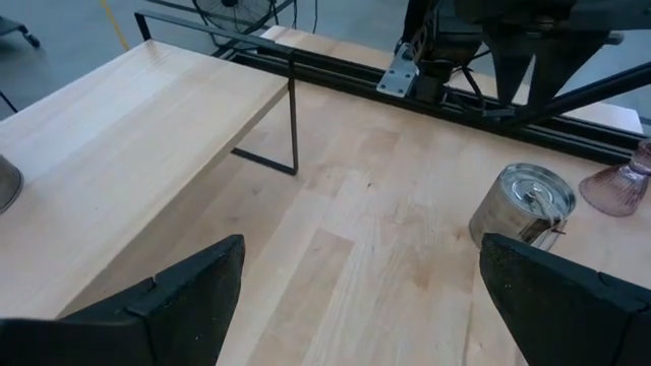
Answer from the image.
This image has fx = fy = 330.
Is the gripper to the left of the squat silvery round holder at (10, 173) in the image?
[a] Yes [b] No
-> [b] No
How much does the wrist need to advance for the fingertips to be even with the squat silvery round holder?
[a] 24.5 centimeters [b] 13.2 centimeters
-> [b] 13.2 centimeters
